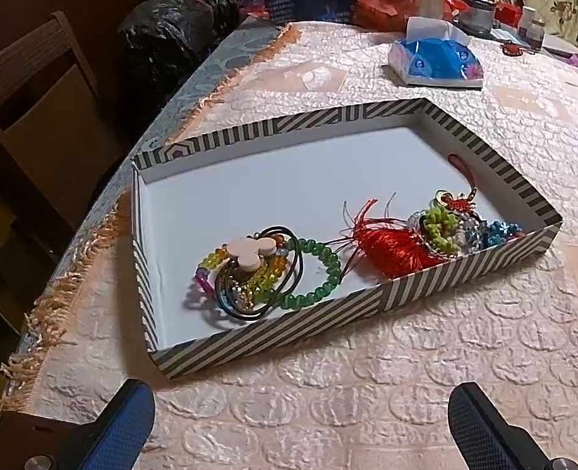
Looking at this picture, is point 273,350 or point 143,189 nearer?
point 273,350

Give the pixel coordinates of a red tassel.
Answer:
(393, 249)

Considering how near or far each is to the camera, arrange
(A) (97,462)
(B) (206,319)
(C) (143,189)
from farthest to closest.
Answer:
(C) (143,189) > (B) (206,319) > (A) (97,462)

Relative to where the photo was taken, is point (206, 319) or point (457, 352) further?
point (206, 319)

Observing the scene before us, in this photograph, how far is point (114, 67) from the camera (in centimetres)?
73.6

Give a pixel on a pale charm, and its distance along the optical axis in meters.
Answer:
(244, 266), 0.259 meters

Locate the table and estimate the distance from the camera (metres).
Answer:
(432, 408), 0.199 metres

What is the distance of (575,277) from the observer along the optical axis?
0.852ft

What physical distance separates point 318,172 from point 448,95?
28.3 cm

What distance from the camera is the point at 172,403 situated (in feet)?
0.68

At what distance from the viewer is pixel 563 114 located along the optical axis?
49.1 cm

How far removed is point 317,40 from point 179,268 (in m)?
0.58

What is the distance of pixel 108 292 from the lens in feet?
0.91

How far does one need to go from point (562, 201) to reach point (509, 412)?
0.825 feet

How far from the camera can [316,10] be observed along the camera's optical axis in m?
0.80

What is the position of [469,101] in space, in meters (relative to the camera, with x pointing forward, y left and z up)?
(0.492, -0.252, 0.198)

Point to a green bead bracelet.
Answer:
(330, 264)

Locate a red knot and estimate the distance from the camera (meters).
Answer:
[456, 203], 0.314 meters

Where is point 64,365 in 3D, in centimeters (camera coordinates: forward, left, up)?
(23.0, 16.0, -8.6)

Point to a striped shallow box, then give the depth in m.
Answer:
[280, 330], 0.219 m

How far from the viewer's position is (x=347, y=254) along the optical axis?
0.29 meters

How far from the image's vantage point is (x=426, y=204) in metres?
0.32

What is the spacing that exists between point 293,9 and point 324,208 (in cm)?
69.0
